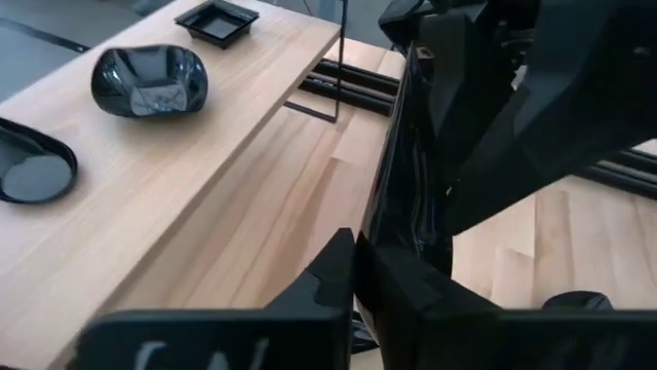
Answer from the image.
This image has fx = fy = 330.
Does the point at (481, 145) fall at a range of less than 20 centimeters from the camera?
Yep
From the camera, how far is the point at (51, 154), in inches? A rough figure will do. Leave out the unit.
9
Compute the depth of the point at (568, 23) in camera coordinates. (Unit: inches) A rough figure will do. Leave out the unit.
4
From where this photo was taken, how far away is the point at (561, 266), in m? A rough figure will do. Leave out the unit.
0.39
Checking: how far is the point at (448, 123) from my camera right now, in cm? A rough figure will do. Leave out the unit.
13
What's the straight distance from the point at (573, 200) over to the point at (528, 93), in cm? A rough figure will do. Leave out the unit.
44
